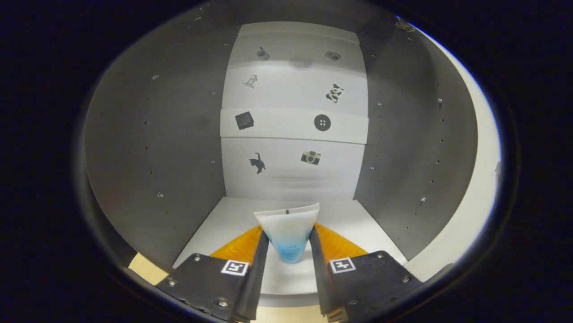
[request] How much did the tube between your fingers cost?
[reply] I can't tell what the tube cost from this photo.
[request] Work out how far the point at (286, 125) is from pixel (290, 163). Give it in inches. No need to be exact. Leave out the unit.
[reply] 4
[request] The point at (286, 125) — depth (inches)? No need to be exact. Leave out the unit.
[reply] 12
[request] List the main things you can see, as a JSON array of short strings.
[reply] ["white and blue tube", "two gripper jaws with orange fingers", "square black-and-white markers", "white back panel with dark pictures", "dark grey side walls", "white floor surface"]
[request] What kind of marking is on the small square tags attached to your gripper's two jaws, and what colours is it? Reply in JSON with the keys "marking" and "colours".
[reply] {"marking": "square fiducial marker pattern", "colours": ["black", "white"]}
